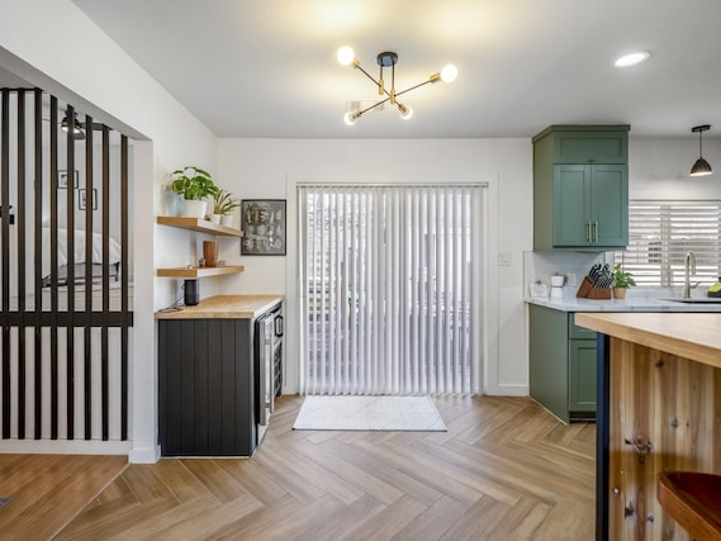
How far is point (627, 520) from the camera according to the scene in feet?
4.34

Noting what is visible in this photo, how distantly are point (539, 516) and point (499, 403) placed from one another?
159 cm

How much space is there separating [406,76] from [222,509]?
9.05ft

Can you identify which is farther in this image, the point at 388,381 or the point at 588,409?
the point at 388,381

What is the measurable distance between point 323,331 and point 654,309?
109 inches

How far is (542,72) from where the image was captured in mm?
2459

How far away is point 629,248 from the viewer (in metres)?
3.85

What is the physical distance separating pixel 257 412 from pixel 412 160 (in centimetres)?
261

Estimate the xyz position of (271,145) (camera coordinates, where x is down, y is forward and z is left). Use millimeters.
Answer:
(-1214, 3693, 864)

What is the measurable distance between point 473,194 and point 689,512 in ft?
10.5

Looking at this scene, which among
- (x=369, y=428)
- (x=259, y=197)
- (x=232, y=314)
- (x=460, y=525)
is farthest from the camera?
(x=259, y=197)

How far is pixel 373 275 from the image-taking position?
12.2 ft

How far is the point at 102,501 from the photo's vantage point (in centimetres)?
202

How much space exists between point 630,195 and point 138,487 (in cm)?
466

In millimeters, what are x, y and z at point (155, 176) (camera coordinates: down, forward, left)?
(-612, 2463, 1343)

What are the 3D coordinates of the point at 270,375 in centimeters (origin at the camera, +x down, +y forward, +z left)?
(81, 294, 70)

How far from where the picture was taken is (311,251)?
372 centimetres

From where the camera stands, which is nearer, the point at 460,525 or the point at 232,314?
the point at 460,525

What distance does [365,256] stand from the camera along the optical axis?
3.72 meters

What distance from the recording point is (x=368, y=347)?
3.72 metres

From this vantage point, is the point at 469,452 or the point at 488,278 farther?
the point at 488,278

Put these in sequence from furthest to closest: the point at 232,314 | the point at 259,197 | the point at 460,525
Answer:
the point at 259,197, the point at 232,314, the point at 460,525

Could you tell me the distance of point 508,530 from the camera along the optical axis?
6.17 feet
